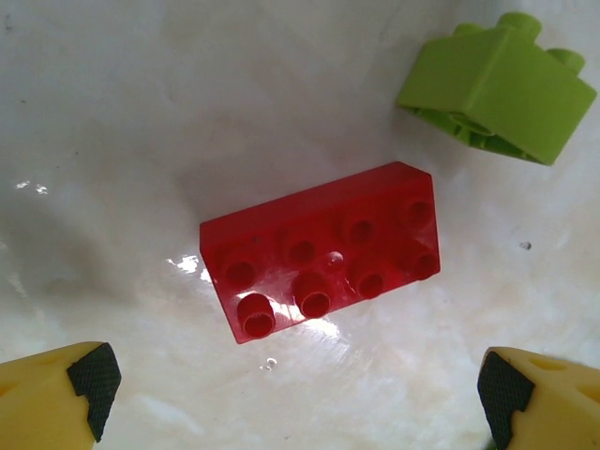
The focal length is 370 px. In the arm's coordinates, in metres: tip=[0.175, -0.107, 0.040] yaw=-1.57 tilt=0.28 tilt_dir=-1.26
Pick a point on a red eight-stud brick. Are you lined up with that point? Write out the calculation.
Red eight-stud brick: at (323, 248)
Going straight down, the gripper lands at: (285, 333)
Error right in the image ≈ 0.011 m
Error up in the image ≈ 0.025 m
Image right, in the arm's axes = (cos(yaw), sin(yaw)) = (cos(-1.57), sin(-1.57)) = (0.001, -1.000)
Image up, in the arm's axes = (-sin(yaw), cos(yaw)) = (1.000, 0.001)
Move = error right × image right + error up × image up = 0.011 × (0.001, -1.000) + 0.025 × (1.000, 0.001) = (0.025, -0.011) m
Target = tip + move = (0.175, -0.107) + (0.025, -0.011) = (0.200, -0.118) m
Distance to move = √(0.025² + (-0.011)²) = 0.027 m
Lined up (within 0.02 m)? 0.027 ≥ 0.02, so no
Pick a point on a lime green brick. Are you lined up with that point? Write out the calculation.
Lime green brick: at (497, 84)
Going straight down, the gripper lands at: (285, 333)
Error right in the image ≈ 0.044 m
Error up in the image ≈ 0.066 m
Image right, in the arm's axes = (cos(yaw), sin(yaw)) = (cos(-1.57), sin(-1.57)) = (0.001, -1.000)
Image up, in the arm's axes = (-sin(yaw), cos(yaw)) = (1.000, 0.001)
Move = error right × image right + error up × image up = 0.044 × (0.001, -1.000) + 0.066 × (1.000, 0.001) = (0.066, -0.044) m
Target = tip + move = (0.175, -0.107) + (0.066, -0.044) = (0.241, -0.151) m
Distance to move = √(0.066² + (-0.044)²) = 0.079 m
Lined up (within 0.02 m)? 0.079 ≥ 0.02, so no
